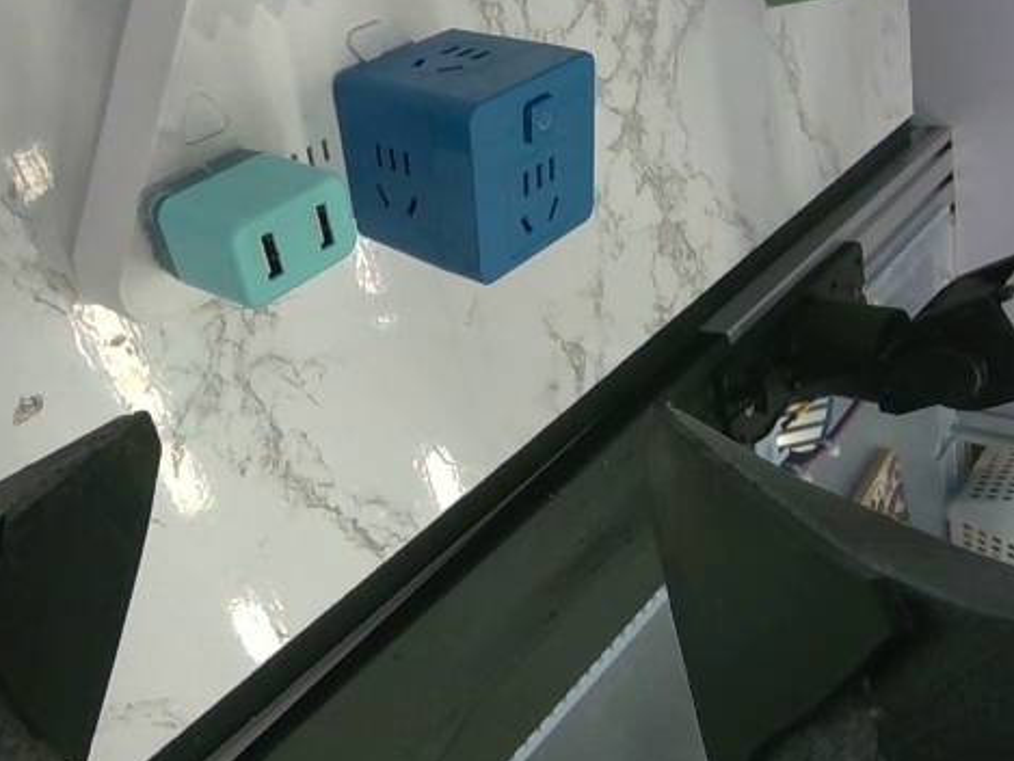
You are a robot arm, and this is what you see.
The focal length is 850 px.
If the arm slides the teal adapter to the right in the image, does that move it toward or away from the blue cube socket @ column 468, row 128? Return JSON.
Answer: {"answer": "toward"}
If you scanned the image starting at its left edge, which would you reach last, the teal adapter or the blue cube socket? Return JSON.
Answer: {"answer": "the blue cube socket"}
If you push the white triangular board @ column 251, row 9 toward the centre of the photo, on which side of it are you, right or left? Return JSON.
Answer: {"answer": "left"}
